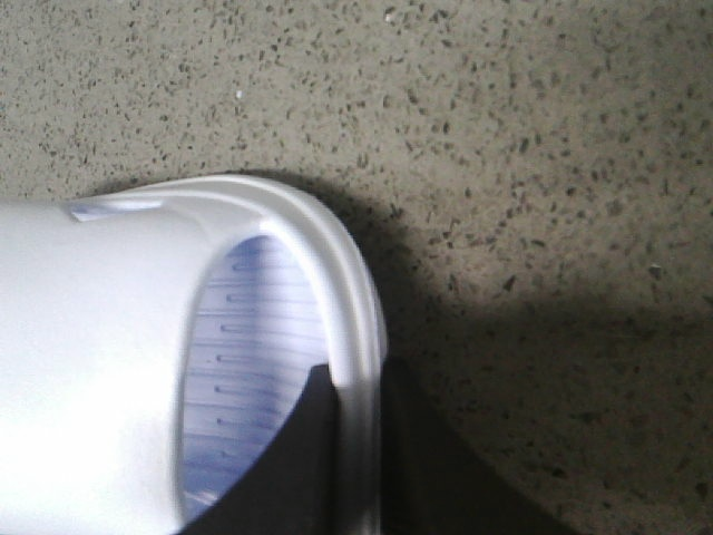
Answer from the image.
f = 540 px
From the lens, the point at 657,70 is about 11.5 cm away.
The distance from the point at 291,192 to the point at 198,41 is 7.3 cm.
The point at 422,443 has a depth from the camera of 8.1 cm.
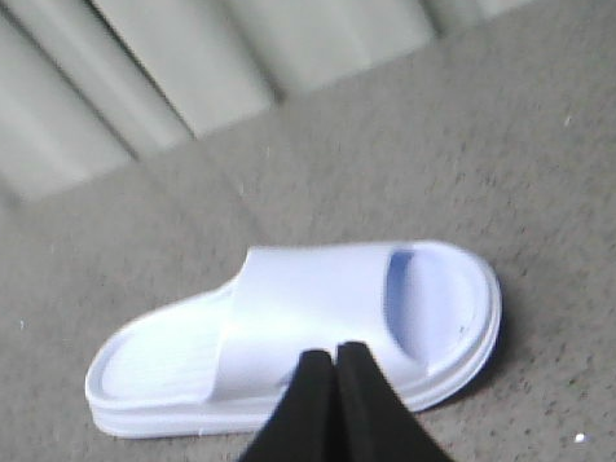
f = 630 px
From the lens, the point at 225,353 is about 29.1 cm away.
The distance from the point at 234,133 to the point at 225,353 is 35.6 cm.
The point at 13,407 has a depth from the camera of 44.1 cm.
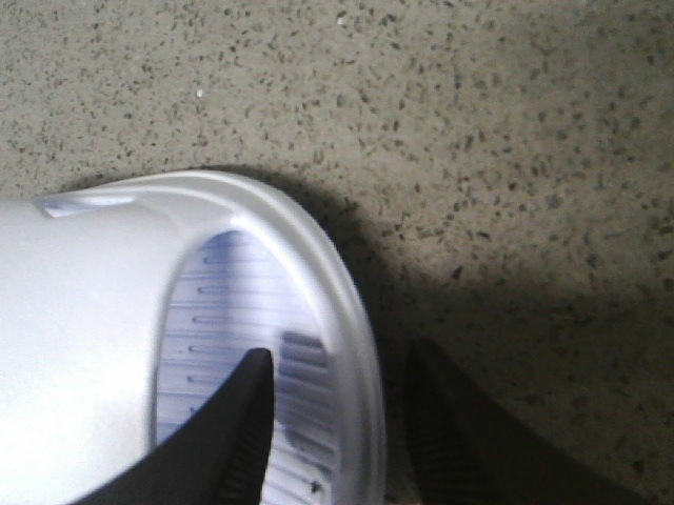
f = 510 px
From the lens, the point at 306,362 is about 12.5 cm away.
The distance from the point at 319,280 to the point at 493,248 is 4.3 cm.
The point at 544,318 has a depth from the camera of 11.7 cm.
